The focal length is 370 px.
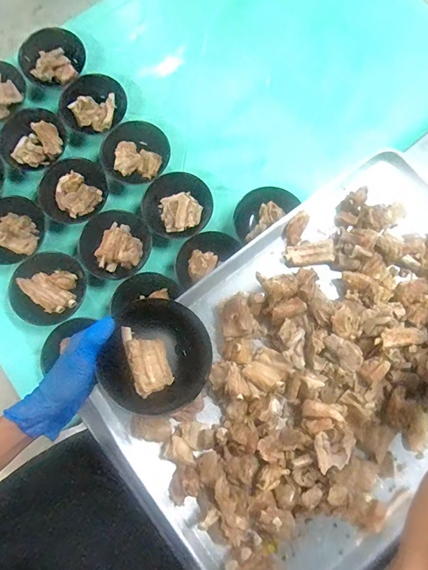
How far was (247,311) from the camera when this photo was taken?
0.59 m

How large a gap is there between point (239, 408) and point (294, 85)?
0.71m

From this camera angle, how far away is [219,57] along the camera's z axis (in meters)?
0.87

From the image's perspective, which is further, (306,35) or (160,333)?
(306,35)

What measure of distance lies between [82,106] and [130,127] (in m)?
0.12

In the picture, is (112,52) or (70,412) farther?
(112,52)

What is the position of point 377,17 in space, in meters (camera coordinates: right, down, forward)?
(0.367, -0.600, 0.830)

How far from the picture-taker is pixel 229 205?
2.542 ft

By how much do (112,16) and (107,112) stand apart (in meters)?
0.26

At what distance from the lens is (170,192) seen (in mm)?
757

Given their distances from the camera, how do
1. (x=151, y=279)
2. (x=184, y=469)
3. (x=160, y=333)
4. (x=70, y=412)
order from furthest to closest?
1. (x=151, y=279)
2. (x=184, y=469)
3. (x=160, y=333)
4. (x=70, y=412)

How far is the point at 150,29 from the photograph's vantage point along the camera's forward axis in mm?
873

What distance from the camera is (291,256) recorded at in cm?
61.2

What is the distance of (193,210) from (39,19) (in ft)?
5.31

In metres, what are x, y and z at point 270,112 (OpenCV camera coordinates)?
(0.127, -0.386, 0.829)

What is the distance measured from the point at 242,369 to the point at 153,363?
14.8 cm

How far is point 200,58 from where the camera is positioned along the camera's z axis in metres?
0.88

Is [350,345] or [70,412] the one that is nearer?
[70,412]

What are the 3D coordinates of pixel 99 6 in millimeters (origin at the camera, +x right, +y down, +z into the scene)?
(-263, -643, 856)

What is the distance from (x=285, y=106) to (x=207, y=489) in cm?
77.3

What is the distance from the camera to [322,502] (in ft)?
1.72

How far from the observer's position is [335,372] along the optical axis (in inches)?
21.49

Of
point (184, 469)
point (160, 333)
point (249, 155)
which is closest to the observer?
point (160, 333)
